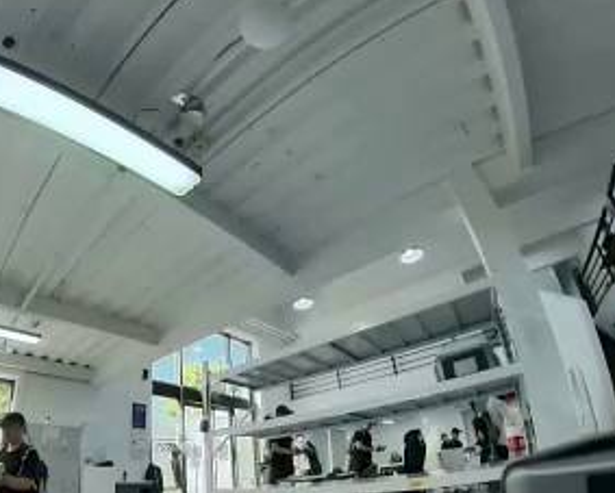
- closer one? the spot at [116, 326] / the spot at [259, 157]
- the spot at [259, 157]
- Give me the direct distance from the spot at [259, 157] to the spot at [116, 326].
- approximately 2.34 m
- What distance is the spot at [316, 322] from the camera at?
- approximately 8.38 m
